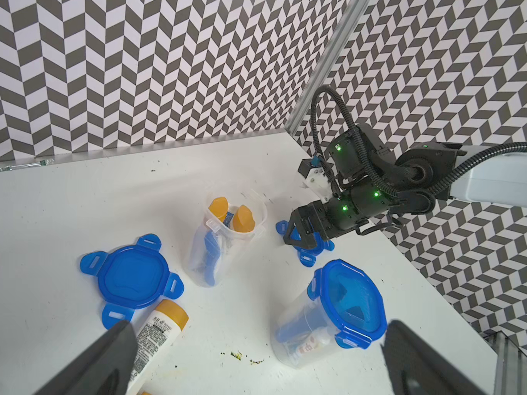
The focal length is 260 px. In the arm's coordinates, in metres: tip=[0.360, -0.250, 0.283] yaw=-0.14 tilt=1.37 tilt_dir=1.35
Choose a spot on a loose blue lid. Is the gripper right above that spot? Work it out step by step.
Loose blue lid: at (131, 278)
Going straight down, the gripper lands: below the picture
Error right in the picture ≈ -0.063 m
Error up in the picture ≈ 0.144 m
Picture right, in the arm's axes = (cos(yaw), sin(yaw)) = (cos(-0.14), sin(-0.14)) = (0.990, -0.140)
Picture up, in the arm's axes = (-sin(yaw), cos(yaw)) = (0.140, 0.990)
Move = error right × picture right + error up × picture up = -0.063 × (0.990, -0.140) + 0.144 × (0.140, 0.990) = (-0.042, 0.151) m
Target = tip + move = (0.360, -0.250) + (-0.042, 0.151) = (0.318, -0.099) m
Distance to move = √((-0.042)² + 0.151²) = 0.157 m
Lined up (within 0.02 m)? 0.157 ≥ 0.02, so no
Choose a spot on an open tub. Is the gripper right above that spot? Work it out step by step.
Open tub: at (215, 249)
Going straight down, the gripper lands: below the picture
Error right in the picture ≈ 0.026 m
Error up in the picture ≈ 0.153 m
Picture right, in the arm's axes = (cos(yaw), sin(yaw)) = (cos(-0.14), sin(-0.14)) = (0.990, -0.140)
Picture up, in the arm's axes = (-sin(yaw), cos(yaw)) = (0.140, 0.990)
Move = error right × picture right + error up × picture up = 0.026 × (0.990, -0.140) + 0.153 × (0.140, 0.990) = (0.047, 0.148) m
Target = tip + move = (0.360, -0.250) + (0.047, 0.148) = (0.407, -0.102) m
Distance to move = √(0.047² + 0.148²) = 0.155 m
Lined up (within 0.02 m)? 0.155 ≥ 0.02, so no
